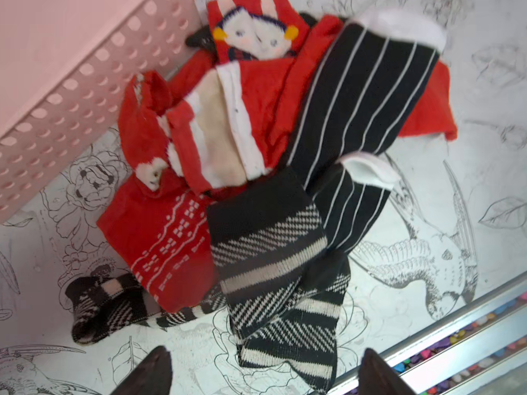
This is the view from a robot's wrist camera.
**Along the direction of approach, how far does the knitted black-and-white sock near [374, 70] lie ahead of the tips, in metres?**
around 0.130 metres

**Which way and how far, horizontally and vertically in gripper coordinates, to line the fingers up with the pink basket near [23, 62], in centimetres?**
left 23.5 centimetres, then up 9.8 centimetres

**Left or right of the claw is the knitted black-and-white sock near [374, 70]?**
right

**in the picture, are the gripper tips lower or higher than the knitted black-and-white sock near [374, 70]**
lower

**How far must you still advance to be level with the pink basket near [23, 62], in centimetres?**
around 22.7 centimetres

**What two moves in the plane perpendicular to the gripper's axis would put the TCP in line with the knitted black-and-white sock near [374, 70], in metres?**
right 0.072 metres, then up 0.090 metres

